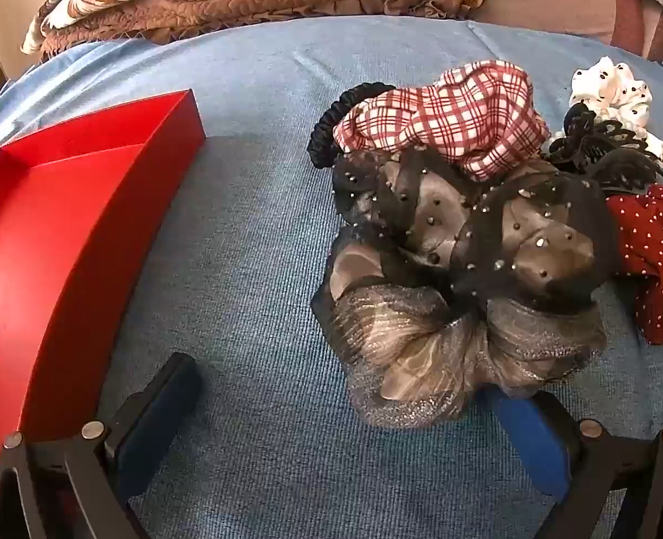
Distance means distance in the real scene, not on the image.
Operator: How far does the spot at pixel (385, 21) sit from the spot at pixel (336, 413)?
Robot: The distance is about 0.387m.
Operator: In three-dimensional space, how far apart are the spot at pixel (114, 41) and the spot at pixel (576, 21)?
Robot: Around 0.716m.
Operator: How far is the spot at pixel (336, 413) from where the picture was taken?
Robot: Around 0.099m.
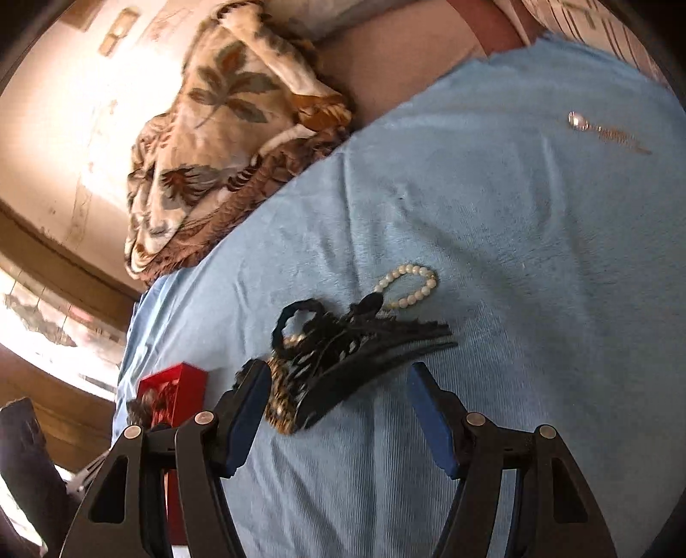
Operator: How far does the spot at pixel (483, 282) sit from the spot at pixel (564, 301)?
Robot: The distance is about 0.051m.
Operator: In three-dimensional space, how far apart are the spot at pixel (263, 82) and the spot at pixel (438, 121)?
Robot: Around 0.257m.
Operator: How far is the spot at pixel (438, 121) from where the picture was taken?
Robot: Around 0.226m.
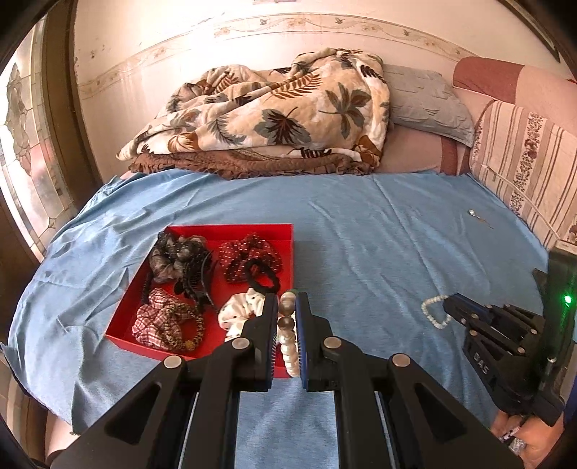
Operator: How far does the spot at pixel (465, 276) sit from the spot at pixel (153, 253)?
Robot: The distance is about 0.520m.
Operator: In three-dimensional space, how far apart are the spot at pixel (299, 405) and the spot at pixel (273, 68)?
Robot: Around 0.985m.
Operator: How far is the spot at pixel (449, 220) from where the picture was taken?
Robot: Around 0.409m.
